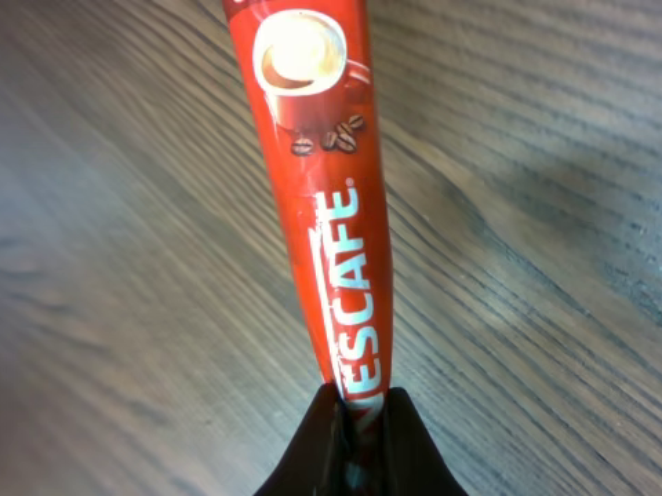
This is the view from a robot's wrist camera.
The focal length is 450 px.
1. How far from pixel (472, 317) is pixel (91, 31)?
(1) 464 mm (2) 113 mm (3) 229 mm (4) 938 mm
3
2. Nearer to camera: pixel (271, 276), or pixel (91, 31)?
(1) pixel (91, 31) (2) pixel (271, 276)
2
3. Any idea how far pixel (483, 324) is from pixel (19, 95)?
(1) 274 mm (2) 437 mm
1
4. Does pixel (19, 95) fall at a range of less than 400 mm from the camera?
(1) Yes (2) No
1
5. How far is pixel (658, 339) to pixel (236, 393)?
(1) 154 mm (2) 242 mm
1
